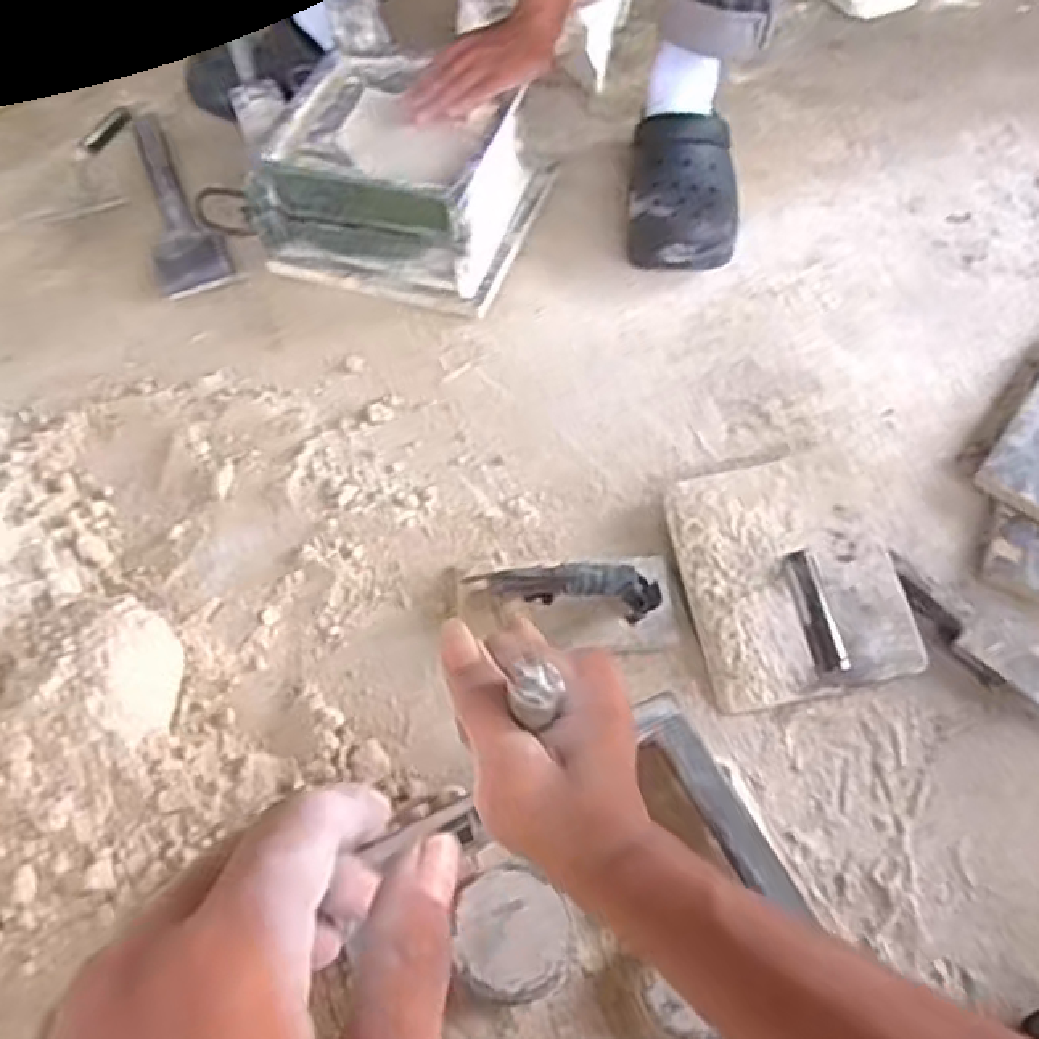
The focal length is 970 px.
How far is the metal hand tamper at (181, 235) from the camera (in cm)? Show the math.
Edge pixels: (142, 111), (202, 291)
Actual size ≈ 22.0 cm
Size in pixels = √((202 - 142)² + (291 - 111)²) = 190 px
Distance from the camera = focal length × actual size / size in pixels = 970 × 22.0 / 190 = 112.3 cm
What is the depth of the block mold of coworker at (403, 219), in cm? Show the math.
Edge pixels: (260, 153), (538, 216)
Actual size ≈ 29.7 cm
Size in pixels = √((538 - 260)² + (216 - 153)²) = 285 px
Distance from the camera = focal length × actual size / size in pixels = 970 × 29.7 / 285 = 101.1 cm
